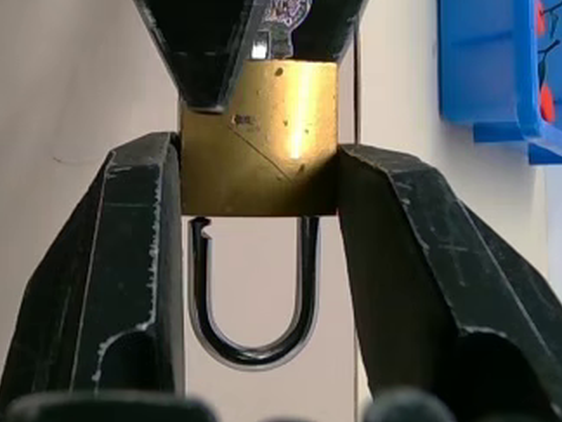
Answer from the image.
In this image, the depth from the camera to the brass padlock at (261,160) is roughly 4.1 inches.
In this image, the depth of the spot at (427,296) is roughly 2.8 inches.
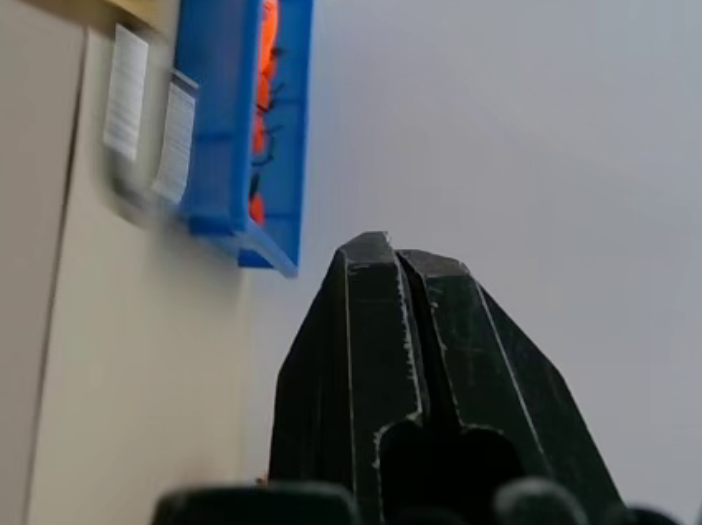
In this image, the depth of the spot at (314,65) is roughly 26.7 inches.
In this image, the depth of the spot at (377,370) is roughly 2.5 inches.
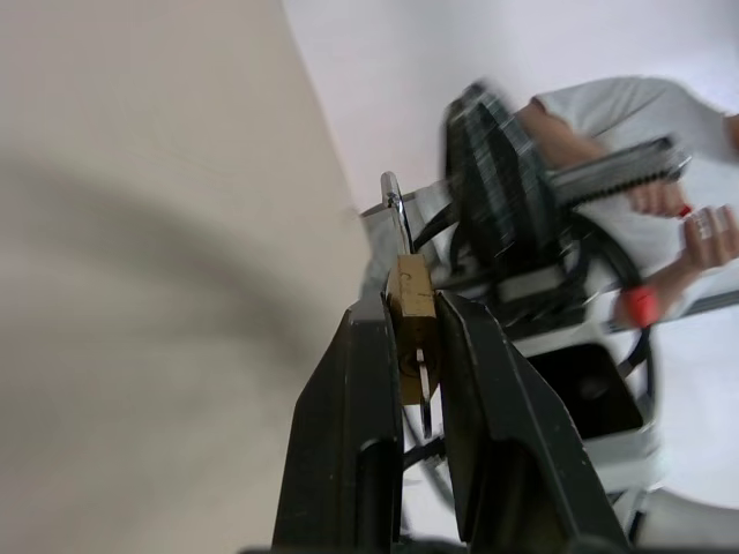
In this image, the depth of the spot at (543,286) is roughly 5.6 inches.
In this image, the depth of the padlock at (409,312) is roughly 3.6 inches.
